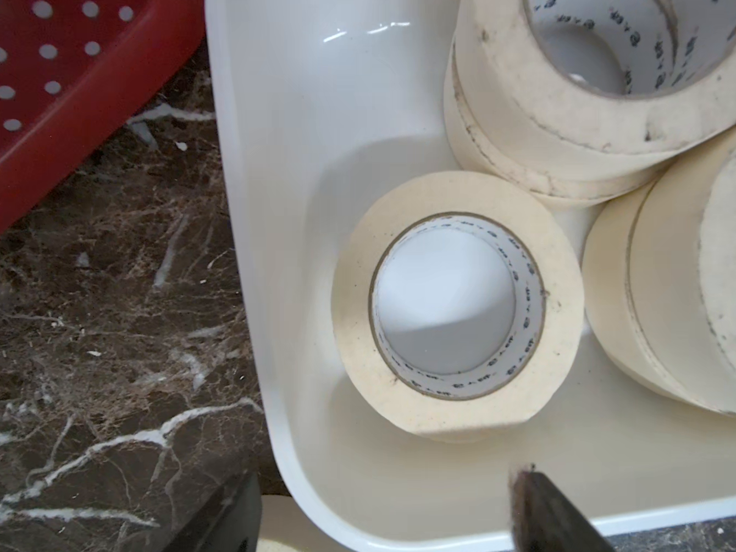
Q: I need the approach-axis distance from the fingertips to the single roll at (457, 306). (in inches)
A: About 4.6 in.
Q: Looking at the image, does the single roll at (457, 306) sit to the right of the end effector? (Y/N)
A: Y.
